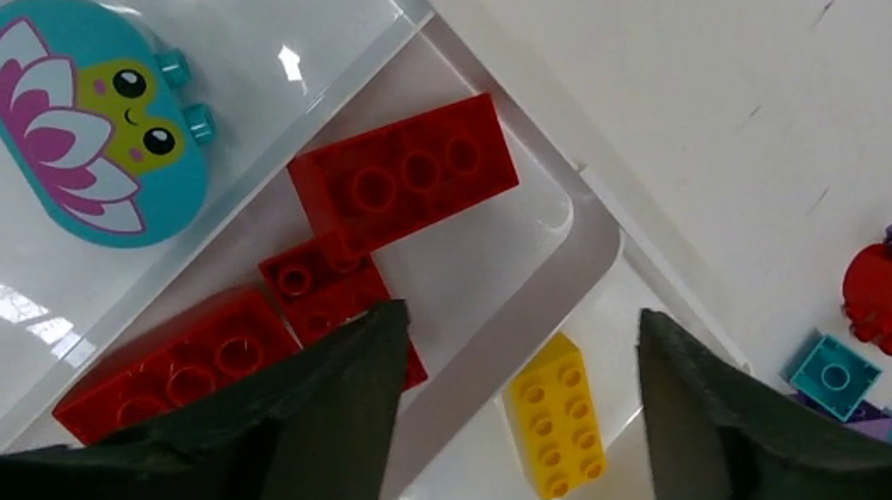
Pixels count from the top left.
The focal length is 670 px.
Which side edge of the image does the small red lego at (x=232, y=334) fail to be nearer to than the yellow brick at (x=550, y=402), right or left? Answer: right
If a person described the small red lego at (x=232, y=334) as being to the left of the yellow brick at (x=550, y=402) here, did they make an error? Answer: no
